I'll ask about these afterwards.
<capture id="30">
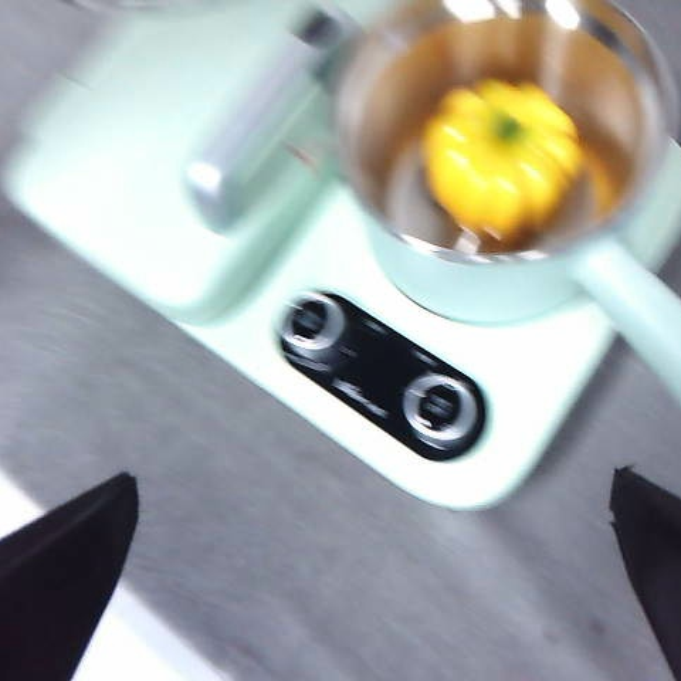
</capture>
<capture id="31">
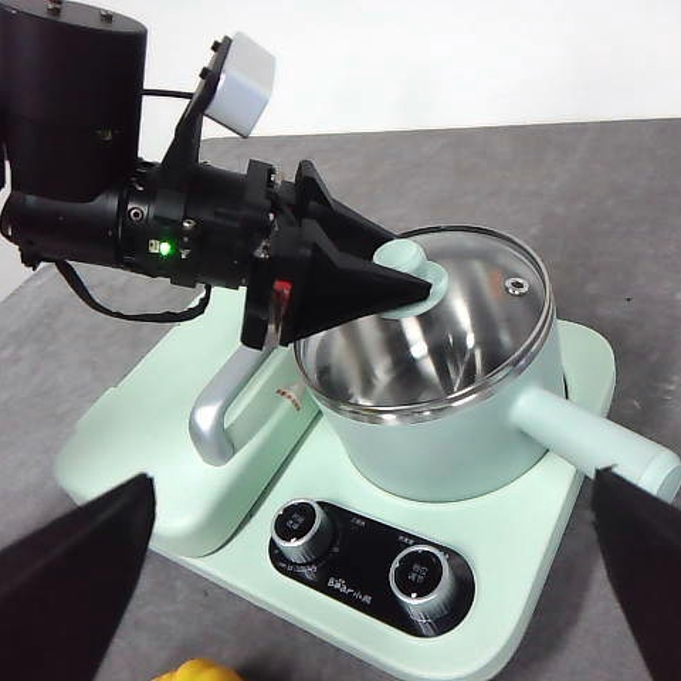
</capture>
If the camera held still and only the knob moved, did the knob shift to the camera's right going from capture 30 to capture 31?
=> no
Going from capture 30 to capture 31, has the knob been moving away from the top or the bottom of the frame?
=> the top
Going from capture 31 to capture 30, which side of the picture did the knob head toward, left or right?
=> right
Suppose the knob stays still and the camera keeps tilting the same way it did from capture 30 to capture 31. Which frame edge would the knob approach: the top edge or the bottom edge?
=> the bottom edge
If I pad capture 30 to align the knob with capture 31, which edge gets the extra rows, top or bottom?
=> top
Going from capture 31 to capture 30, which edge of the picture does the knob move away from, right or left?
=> left
